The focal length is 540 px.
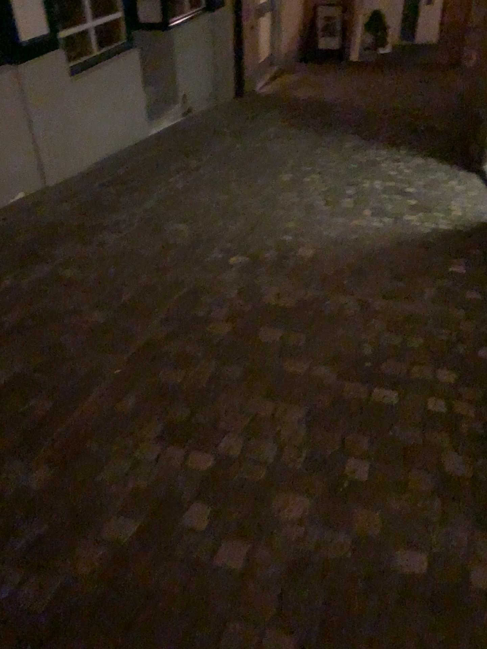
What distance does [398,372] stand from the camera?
2080 mm

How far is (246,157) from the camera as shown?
187 inches

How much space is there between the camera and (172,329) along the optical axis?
2.32m

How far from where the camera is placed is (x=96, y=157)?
4.29 m

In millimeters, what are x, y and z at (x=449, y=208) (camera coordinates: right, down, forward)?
(1468, -780, 3828)

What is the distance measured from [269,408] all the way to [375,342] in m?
0.65

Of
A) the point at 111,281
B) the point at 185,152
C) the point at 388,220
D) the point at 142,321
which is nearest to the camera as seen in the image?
the point at 142,321

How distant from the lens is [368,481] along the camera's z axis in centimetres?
159

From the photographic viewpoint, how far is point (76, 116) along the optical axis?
3969 millimetres

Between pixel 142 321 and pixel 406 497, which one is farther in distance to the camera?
pixel 142 321

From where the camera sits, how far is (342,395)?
1.96 metres

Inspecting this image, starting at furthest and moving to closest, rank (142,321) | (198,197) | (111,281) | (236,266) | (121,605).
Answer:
(198,197)
(236,266)
(111,281)
(142,321)
(121,605)

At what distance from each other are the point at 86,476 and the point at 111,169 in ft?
10.5

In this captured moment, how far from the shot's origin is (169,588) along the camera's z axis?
1288 mm

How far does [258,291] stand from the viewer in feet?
8.64

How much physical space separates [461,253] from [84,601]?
8.78 feet

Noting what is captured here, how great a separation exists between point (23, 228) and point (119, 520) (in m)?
2.27

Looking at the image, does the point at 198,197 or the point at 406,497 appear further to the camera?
the point at 198,197

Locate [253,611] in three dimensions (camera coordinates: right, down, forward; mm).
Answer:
(26, 685, 1257)

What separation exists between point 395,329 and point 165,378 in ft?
3.40

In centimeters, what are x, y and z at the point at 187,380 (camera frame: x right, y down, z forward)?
(-20, 23, 201)

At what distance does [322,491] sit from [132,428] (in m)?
0.65

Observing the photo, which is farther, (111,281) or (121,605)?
(111,281)
